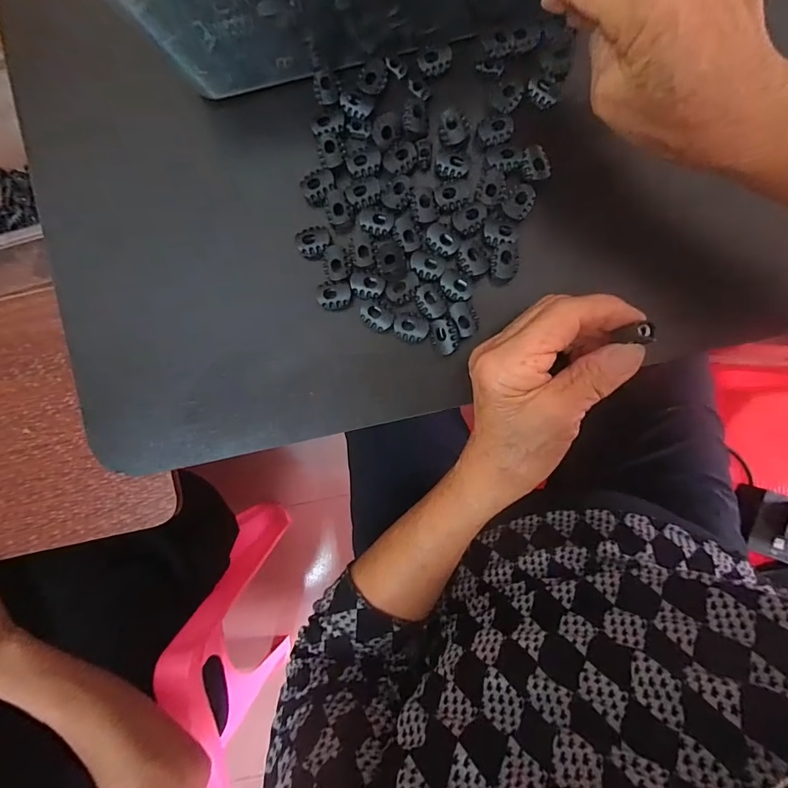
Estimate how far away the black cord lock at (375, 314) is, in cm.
27.0
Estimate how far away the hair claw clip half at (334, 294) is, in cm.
27.1
